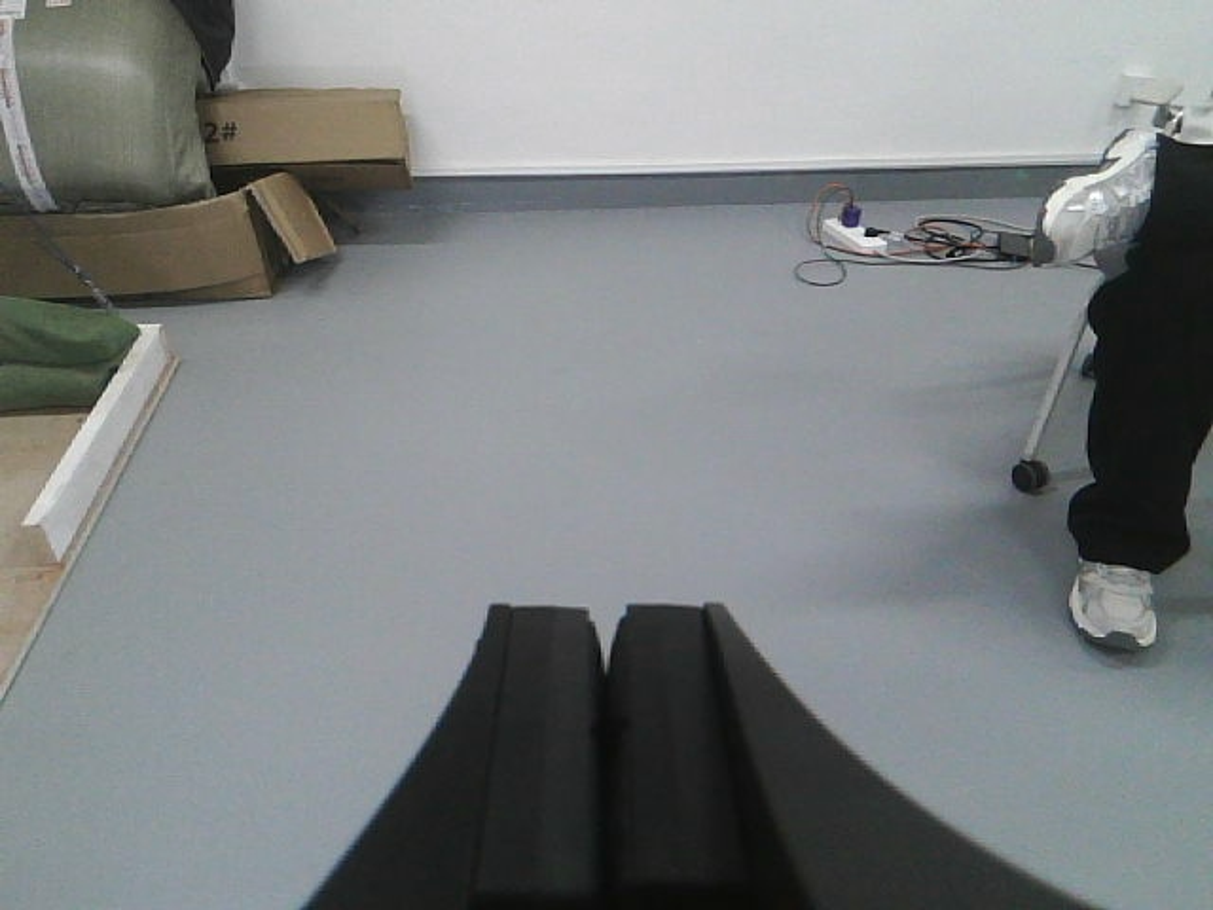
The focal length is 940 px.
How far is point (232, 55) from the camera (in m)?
2.524
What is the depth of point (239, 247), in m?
2.212
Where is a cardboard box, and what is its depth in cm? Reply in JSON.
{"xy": [338, 137], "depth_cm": 237.5}
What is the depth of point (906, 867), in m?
0.077
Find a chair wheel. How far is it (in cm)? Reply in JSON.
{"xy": [1030, 474], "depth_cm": 167.0}
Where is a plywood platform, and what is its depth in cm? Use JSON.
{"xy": [65, 455], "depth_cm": 156.7}
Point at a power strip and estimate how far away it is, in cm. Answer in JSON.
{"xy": [840, 237], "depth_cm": 263.4}
